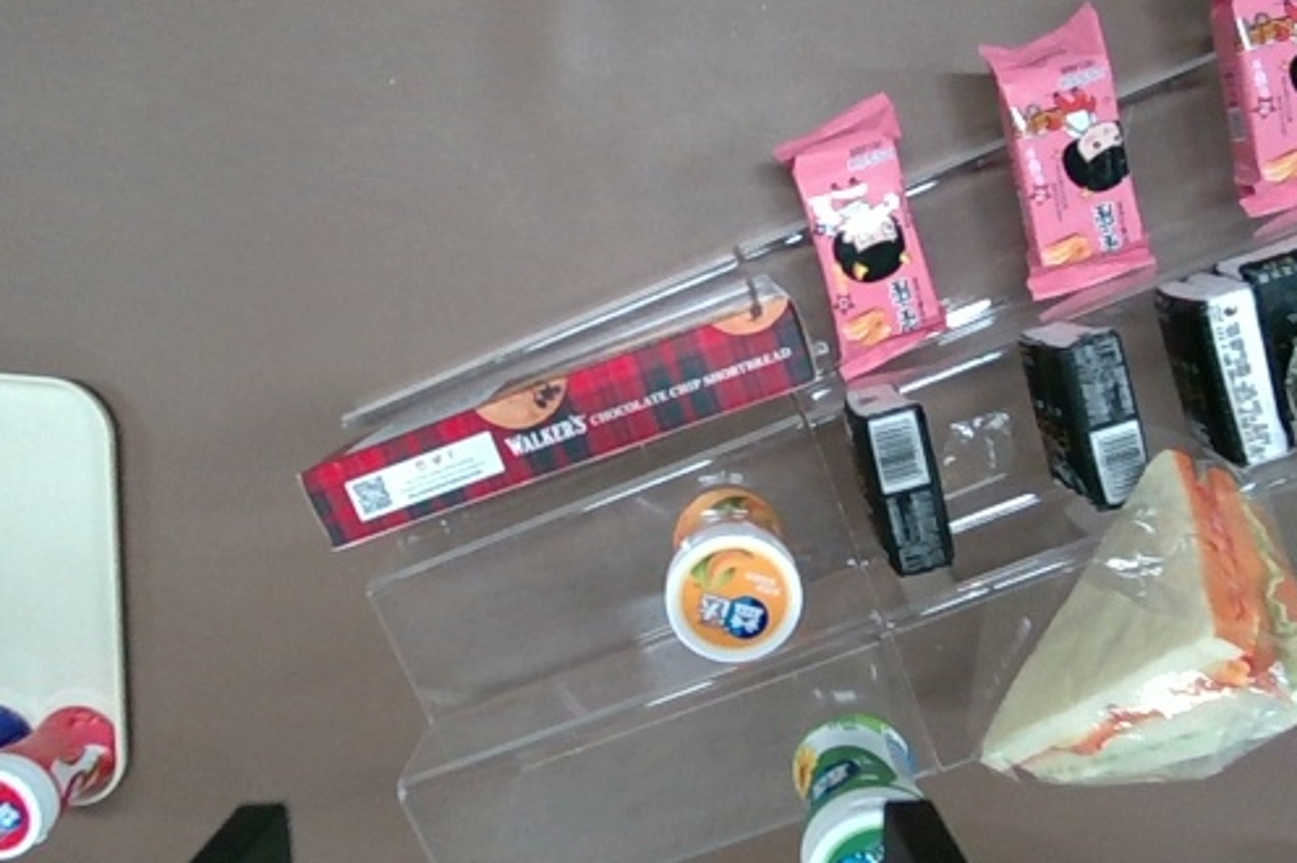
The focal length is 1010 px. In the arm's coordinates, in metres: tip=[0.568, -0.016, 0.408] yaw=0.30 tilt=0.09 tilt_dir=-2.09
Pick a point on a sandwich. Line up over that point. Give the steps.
Sandwich: pixel (1180, 657)
Going straight down, the gripper lands at: (695, 417)
Gap right in the picture ~ 0.164 m
Gap up in the picture ~ -0.045 m
Picture right, in the arm's axes = (cos(yaw), sin(yaw)) = (cos(0.30), sin(0.30)) = (0.955, 0.296)
Picture up, in the arm's axes = (-sin(yaw), cos(yaw)) = (-0.296, 0.955)
Move = gap right * picture right + gap up * picture up = 0.164 * (0.955, 0.296) + (-0.045) * (-0.296, 0.955) = (0.170, 0.006) m
New position = tip + move = (0.568, -0.016) + (0.170, 0.006) = (0.738, -0.010) m
Length of the move = sqrt(0.170**2 + 0.006**2) = 0.170 m
Lined up before the move (within 0.02 m)? 0.170 >= 0.02, so no
